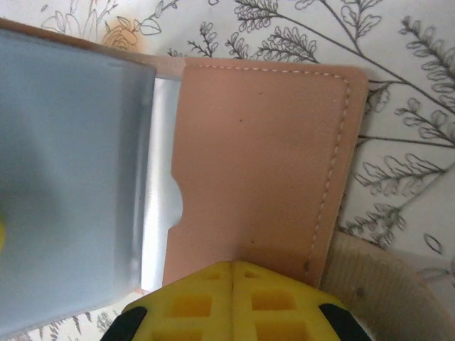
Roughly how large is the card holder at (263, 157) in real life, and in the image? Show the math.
Actual span ≈ 5.9 cm
Opposite edges: (259, 263), (274, 62)
Apparent span = √((274 - 259)² + (263 - 62)²) = 202 px
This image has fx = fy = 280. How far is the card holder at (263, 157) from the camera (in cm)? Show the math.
Distance from the camera = focal length × actual span / apparent span = 280 × 5.9 / 202 = 8.2 cm
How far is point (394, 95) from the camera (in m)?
0.065
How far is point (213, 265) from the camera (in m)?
0.086
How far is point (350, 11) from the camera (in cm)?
6.8
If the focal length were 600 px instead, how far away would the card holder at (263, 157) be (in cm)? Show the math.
Distance from the camera = focal length × actual span / apparent span = 600 × 5.9 / 202 = 17.5 cm
